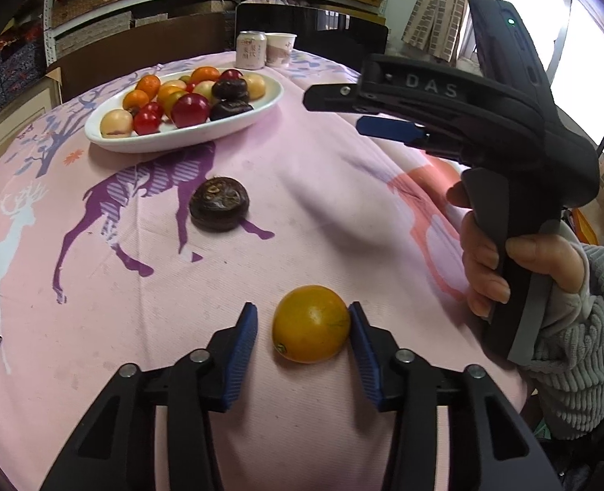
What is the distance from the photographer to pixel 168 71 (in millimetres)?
398

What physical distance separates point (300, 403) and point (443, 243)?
0.537 ft

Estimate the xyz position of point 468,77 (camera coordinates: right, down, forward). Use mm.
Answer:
(65, -66, 63)

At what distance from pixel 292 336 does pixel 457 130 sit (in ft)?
0.40

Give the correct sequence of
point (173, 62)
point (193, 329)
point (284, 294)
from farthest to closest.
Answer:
point (173, 62) > point (284, 294) > point (193, 329)

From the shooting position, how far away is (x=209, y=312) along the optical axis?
128mm

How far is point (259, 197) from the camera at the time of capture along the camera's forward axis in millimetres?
188

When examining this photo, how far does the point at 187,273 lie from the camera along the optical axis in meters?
0.14

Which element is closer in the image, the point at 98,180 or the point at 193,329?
the point at 193,329

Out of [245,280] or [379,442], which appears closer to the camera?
[379,442]

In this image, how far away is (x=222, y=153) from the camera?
0.22 metres

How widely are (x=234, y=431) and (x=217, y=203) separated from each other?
133 millimetres

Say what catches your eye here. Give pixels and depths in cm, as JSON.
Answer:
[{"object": "orange fruit", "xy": [311, 324], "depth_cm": 10.4}, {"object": "tablecloth", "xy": [305, 176], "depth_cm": 21.1}]

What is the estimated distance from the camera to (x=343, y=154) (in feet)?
0.79

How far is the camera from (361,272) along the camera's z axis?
0.16 metres

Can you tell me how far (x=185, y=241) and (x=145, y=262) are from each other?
32mm

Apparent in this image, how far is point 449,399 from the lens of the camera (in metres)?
0.06

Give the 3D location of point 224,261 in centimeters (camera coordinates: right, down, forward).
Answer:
(-4.9, 1.0, 15.0)
